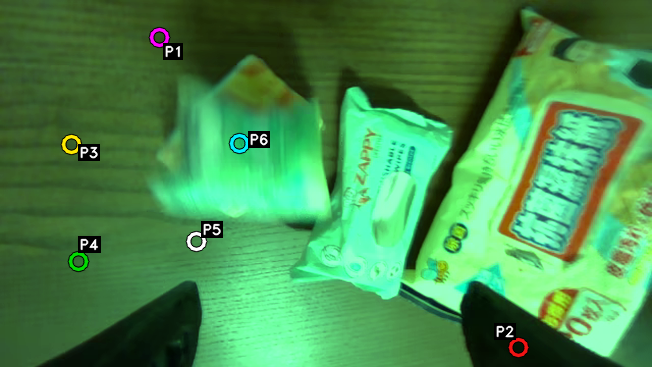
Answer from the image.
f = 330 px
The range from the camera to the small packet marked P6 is 0.15 m.
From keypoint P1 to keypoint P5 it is 0.12 m.
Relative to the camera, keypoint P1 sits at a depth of 0.18 m.
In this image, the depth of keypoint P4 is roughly 0.19 m.
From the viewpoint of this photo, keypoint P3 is 0.18 m away.
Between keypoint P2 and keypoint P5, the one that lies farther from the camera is keypoint P5.
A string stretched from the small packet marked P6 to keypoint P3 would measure 0.11 m.
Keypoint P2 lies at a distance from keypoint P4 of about 0.22 m.
